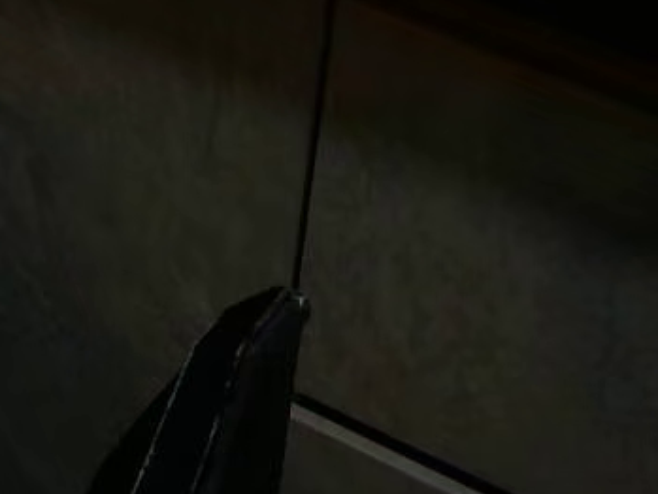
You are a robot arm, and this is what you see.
closer: the grey cabinet doors located at (493,247) or the spot at (36,70):
grey cabinet doors located at (493,247)
farther from viewpoint the spot at (483,206) vs the spot at (264,485):
spot at (483,206)
more remote of the spot at (553,89) and the spot at (615,402):
spot at (615,402)
the spot at (334,398) vs the spot at (23,289) closest:
spot at (334,398)
